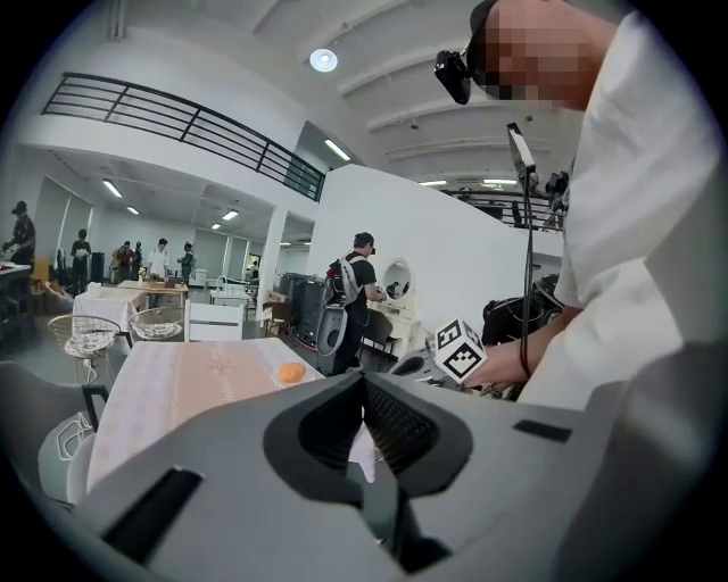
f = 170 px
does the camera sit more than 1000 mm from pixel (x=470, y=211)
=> Yes
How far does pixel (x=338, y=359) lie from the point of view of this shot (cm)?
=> 161.9 cm
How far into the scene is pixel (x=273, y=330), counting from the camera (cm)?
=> 264.7 cm
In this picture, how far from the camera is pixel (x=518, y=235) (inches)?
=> 66.6 in
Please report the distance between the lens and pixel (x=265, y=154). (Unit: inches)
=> 100.8 in
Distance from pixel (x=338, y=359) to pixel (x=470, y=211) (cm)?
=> 251.5 cm
